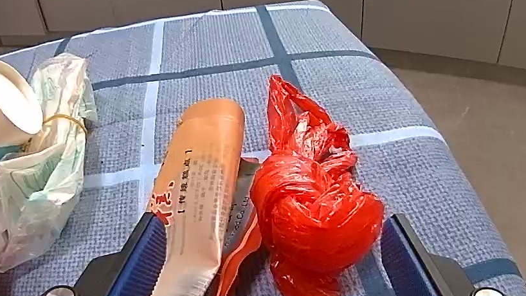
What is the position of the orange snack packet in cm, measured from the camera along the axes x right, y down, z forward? (-3.8, 4.8, 16.4)
